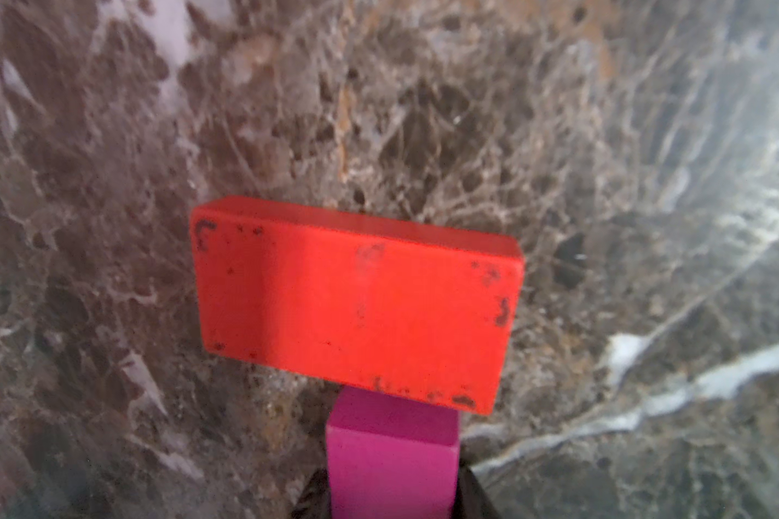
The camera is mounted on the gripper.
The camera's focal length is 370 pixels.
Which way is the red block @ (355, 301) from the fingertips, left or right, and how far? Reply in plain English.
With respect to the gripper tips, the lateral displacement of the red block @ (355, 301) is 0.7 cm to the left.

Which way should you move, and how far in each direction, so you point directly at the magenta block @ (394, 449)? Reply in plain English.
Pointing the fingers straight at the magenta block @ (394, 449) calls for a shift of 0.0 cm to the right and 2.2 cm up.

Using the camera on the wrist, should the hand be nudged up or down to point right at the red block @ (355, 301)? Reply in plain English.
Judging by the wrist camera, the tool tip reaches alignment with the red block @ (355, 301) by moving up.

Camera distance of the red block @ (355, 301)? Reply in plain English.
The distance from the camera to the red block @ (355, 301) is 6.8 cm.

